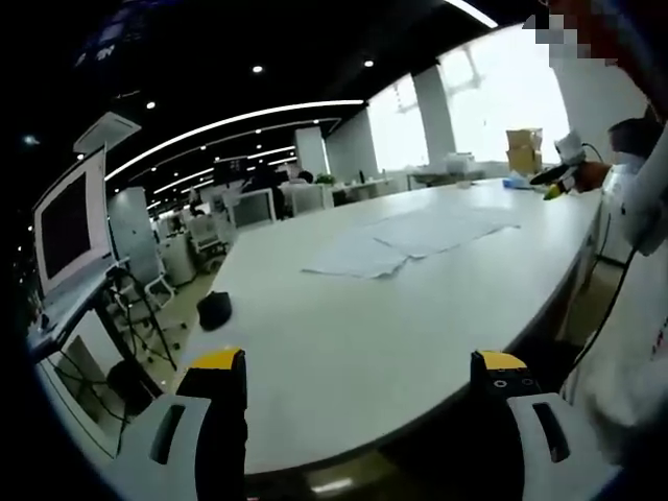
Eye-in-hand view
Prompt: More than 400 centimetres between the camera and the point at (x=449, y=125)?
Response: No.

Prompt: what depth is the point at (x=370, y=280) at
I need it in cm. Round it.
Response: The camera is 35 centimetres from the point at (x=370, y=280).

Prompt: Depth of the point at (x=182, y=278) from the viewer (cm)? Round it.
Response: Roughly 269 centimetres.

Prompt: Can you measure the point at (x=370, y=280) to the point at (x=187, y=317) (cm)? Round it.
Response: approx 246 centimetres

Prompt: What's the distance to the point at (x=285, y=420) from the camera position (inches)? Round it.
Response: About 5 inches from the camera.

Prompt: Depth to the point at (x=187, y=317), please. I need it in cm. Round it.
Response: Roughly 181 centimetres.

